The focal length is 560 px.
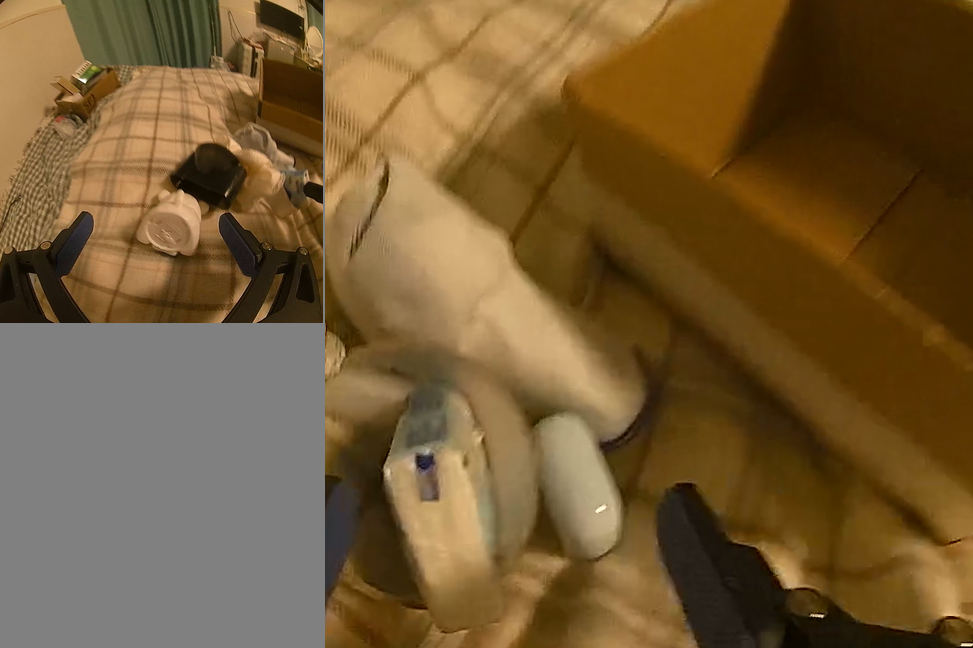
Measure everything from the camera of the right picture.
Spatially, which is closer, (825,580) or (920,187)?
(825,580)

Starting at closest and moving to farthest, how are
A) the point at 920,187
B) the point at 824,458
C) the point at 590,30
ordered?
the point at 824,458 < the point at 920,187 < the point at 590,30

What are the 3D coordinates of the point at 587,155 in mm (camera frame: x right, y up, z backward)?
(-22, 65, -210)

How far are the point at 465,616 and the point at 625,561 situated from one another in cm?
7.6

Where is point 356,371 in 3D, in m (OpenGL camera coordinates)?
(-0.092, -0.015, -0.161)

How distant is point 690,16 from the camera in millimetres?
224

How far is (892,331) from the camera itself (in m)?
0.141

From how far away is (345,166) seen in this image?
223mm

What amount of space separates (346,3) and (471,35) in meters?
0.081

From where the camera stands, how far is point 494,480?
150 mm

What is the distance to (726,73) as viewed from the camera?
0.872ft

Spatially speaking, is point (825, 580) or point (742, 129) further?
point (742, 129)

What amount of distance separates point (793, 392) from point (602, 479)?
0.253 ft

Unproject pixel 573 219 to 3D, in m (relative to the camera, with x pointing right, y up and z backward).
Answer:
(-0.036, 0.052, -0.271)

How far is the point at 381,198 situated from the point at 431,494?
0.093m

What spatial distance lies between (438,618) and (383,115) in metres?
0.225

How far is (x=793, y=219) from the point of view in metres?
0.286

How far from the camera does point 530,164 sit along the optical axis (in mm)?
271

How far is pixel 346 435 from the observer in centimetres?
16.8

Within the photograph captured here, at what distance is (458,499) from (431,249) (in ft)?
0.257

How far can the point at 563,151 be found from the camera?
285mm

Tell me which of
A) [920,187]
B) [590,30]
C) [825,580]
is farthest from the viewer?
[590,30]

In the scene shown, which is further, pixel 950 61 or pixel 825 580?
pixel 950 61
